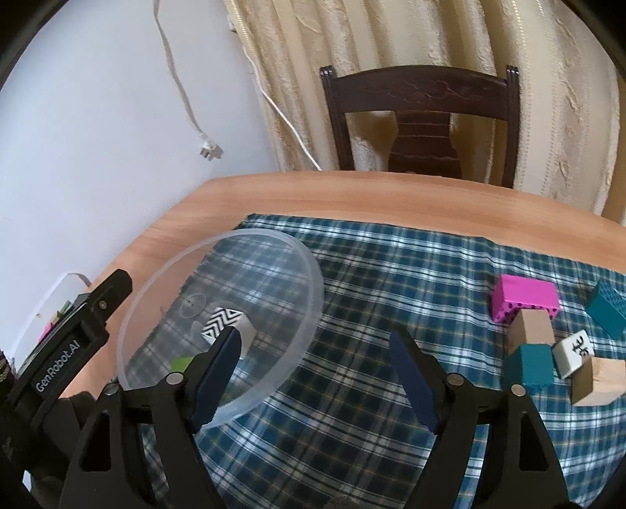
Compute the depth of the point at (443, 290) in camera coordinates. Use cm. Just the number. 18.9
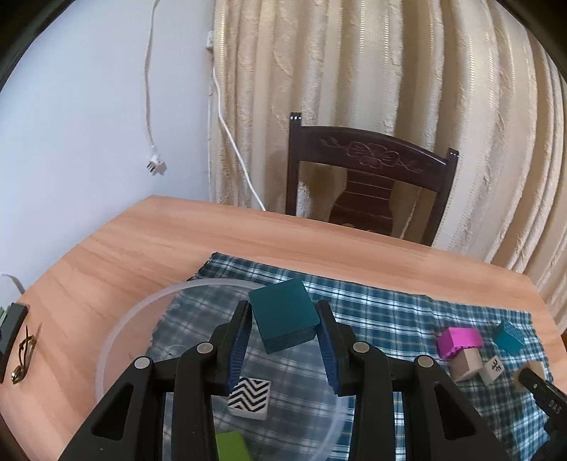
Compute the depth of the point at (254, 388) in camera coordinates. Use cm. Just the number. 14.2
